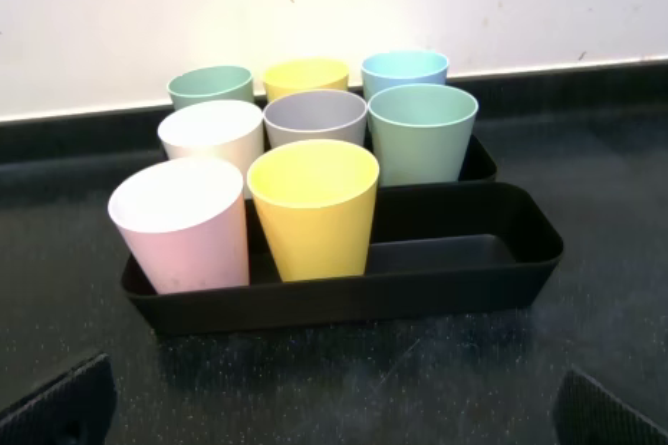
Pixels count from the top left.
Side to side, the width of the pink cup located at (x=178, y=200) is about 2.6 inches.
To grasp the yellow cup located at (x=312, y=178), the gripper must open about 2.5 inches.
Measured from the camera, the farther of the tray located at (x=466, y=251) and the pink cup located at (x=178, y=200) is the tray.
